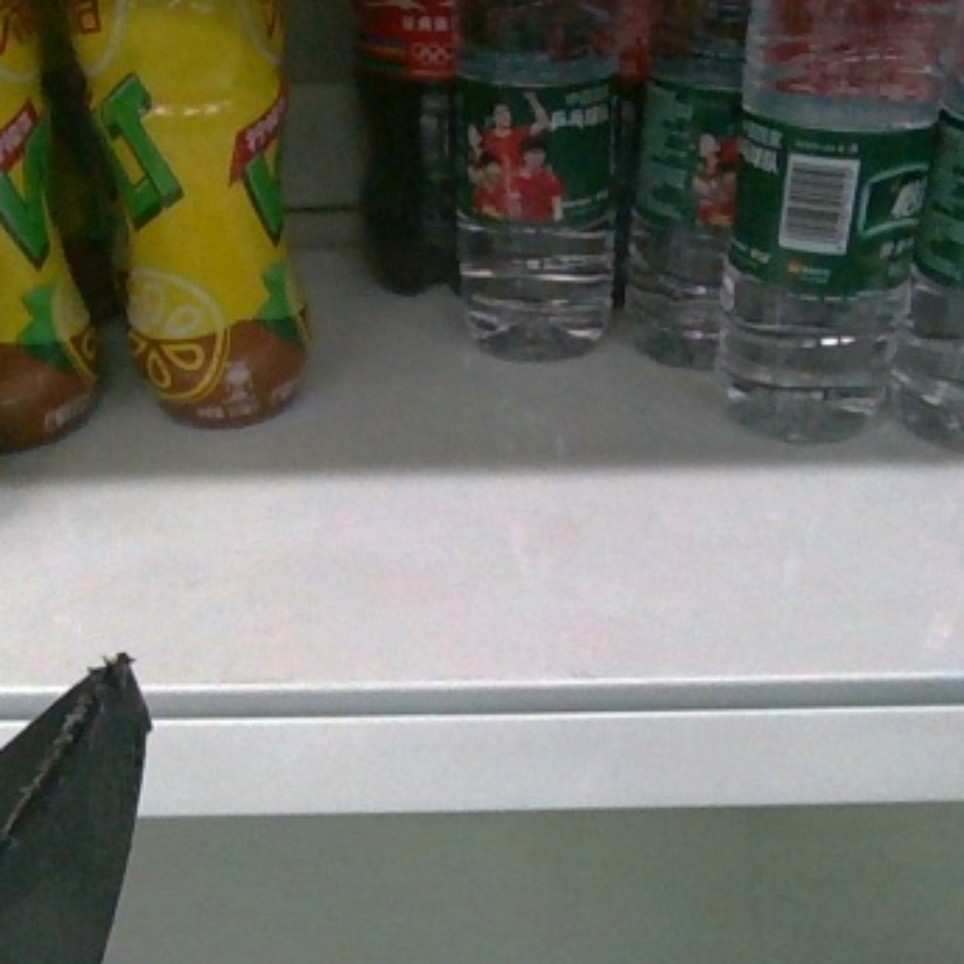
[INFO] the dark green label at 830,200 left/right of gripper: Right.
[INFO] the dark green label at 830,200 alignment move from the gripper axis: Right: 99 mm and down: 41 mm.
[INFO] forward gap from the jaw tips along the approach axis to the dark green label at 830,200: 276 mm.
